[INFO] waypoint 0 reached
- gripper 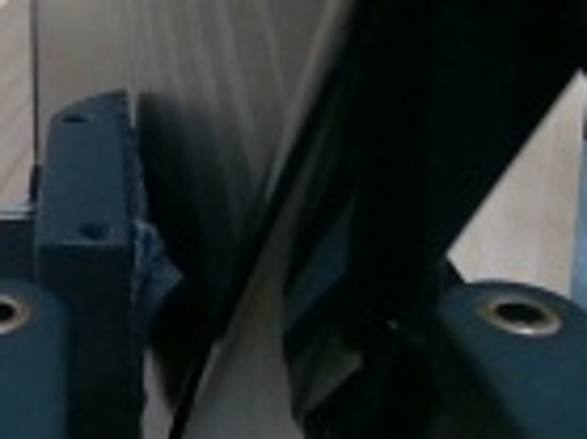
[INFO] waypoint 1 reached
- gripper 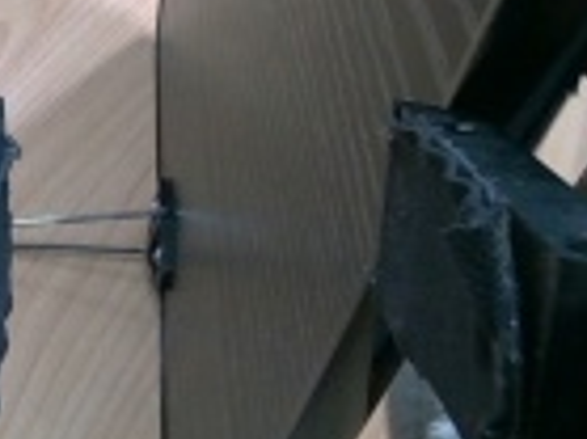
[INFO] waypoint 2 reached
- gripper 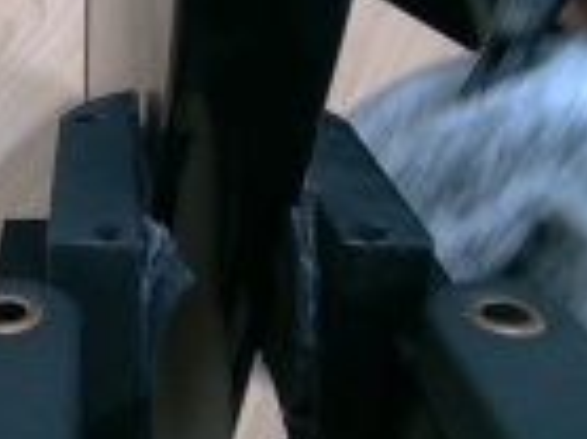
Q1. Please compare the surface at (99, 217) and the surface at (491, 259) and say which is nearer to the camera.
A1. That's the surface at (99, 217).

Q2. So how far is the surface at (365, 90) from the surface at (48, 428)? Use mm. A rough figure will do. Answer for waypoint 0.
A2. That's roughly 32 mm.

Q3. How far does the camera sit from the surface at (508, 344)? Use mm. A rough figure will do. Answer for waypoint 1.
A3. The camera is 85 mm from the surface at (508, 344).

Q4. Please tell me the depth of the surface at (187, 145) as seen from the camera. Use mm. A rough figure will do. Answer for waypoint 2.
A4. 84 mm or so.

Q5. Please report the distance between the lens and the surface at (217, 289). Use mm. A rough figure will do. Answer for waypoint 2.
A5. About 92 mm from the camera.

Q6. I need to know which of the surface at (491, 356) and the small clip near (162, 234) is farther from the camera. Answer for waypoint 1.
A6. The small clip near (162, 234) is more distant.

